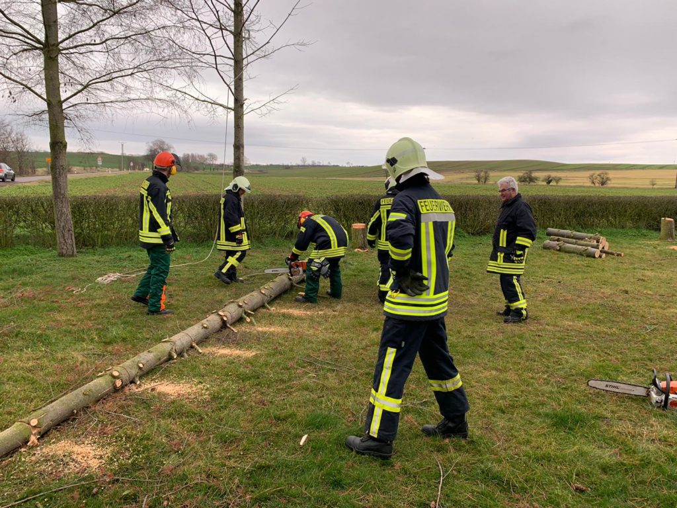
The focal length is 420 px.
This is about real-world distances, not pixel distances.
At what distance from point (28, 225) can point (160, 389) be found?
8.32m

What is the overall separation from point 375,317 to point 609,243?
1075cm

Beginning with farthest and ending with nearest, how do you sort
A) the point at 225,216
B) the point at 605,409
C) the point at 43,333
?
the point at 225,216 > the point at 43,333 > the point at 605,409

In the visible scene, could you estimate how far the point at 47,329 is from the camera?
4.79 m

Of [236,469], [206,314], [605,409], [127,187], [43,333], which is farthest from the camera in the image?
[127,187]

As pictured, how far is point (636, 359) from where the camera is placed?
4.46 meters

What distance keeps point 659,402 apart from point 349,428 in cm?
258

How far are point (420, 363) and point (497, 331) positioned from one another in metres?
1.59

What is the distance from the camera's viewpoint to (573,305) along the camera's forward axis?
652 centimetres

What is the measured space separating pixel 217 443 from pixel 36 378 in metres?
1.93

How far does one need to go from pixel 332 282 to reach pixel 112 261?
5.05 meters

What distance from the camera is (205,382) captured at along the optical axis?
12.3 ft

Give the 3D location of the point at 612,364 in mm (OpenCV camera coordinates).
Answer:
(2834, 1145, 4309)

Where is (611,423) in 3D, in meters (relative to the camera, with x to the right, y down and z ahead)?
(2.11, 1.31, 3.23)

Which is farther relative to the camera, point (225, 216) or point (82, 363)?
point (225, 216)

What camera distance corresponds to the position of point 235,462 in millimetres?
2682

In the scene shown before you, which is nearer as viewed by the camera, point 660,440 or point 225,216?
point 660,440

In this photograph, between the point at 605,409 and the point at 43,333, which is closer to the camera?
the point at 605,409

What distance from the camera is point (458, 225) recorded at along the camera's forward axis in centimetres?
1372

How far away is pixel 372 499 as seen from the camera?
241 centimetres

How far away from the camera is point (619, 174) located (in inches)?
2502

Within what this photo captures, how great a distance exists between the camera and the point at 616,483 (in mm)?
2574

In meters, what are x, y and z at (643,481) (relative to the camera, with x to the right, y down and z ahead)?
(1.90, 1.42, 2.59)
